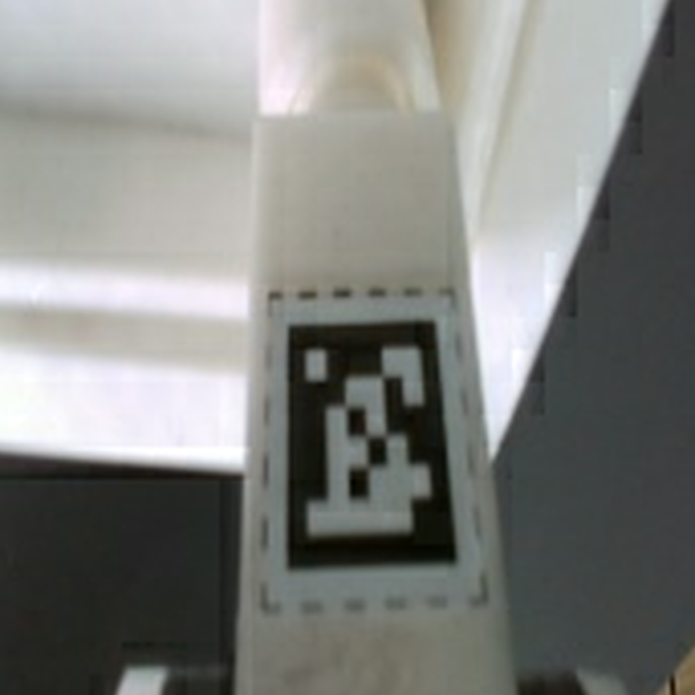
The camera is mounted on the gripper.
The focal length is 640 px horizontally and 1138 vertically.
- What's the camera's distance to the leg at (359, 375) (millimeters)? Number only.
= 76
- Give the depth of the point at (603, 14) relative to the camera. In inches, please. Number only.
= 4.3
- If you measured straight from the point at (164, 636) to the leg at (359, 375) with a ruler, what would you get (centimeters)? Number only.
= 19.9
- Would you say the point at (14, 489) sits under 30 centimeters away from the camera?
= Yes.
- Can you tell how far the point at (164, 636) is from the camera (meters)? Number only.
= 0.250
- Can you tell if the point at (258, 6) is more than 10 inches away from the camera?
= No.
